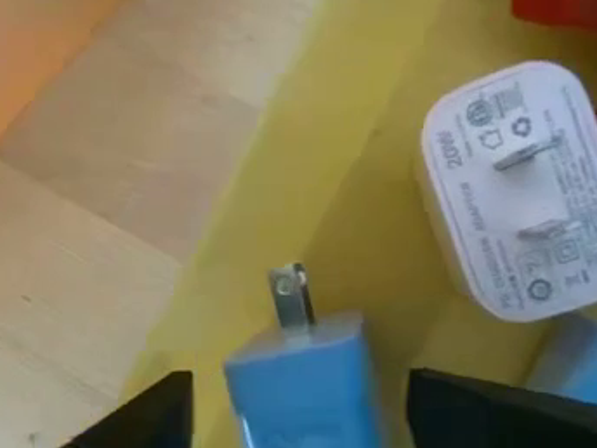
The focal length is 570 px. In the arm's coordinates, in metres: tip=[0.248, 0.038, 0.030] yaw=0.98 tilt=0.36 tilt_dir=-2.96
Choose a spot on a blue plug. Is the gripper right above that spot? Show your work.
Blue plug: pixel (313, 445)
Going straight down, the gripper lands at: (308, 394)
Offset right in the picture ≈ 0.001 m
Offset up in the picture ≈ -0.009 m
Picture right, in the arm's axes = (cos(yaw), sin(yaw)) = (cos(0.98), sin(0.98)) = (0.557, 0.830)
Picture up, in the arm's axes = (-sin(yaw), cos(yaw)) = (-0.830, 0.557)
Move = offset right * picture right + offset up * picture up = 0.001 * (0.557, 0.830) + (-0.009) * (-0.830, 0.557) = (0.008, -0.004) m
Target = tip + move = (0.248, 0.038) + (0.008, -0.004) = (0.256, 0.034) m
Length of the move = sqrt(0.008^2 + (-0.004)^2) = 0.009 m
Lined up (within 0.02 m)? 0.009 < 0.02, so yes
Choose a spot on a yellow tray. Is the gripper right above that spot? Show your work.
Yellow tray: pixel (398, 216)
Going straight down, the gripper lands at: (308, 394)
Offset right in the picture ≈ 0.015 m
Offset up in the picture ≈ 0.035 m
Picture right, in the arm's axes = (cos(yaw), sin(yaw)) = (cos(0.98), sin(0.98)) = (0.557, 0.830)
Picture up, in the arm's axes = (-sin(yaw), cos(yaw)) = (-0.830, 0.557)
Move = offset right * picture right + offset up * picture up = 0.015 * (0.557, 0.830) + 0.035 * (-0.830, 0.557) = (-0.021, 0.032) m
Target = tip + move = (0.248, 0.038) + (-0.021, 0.032) = (0.227, 0.070) m
Length of the move = sqrt((-0.021)^2 + 0.032^2) = 0.038 m
Lined up (within 0.02 m)? 0.038 >= 0.02, so no
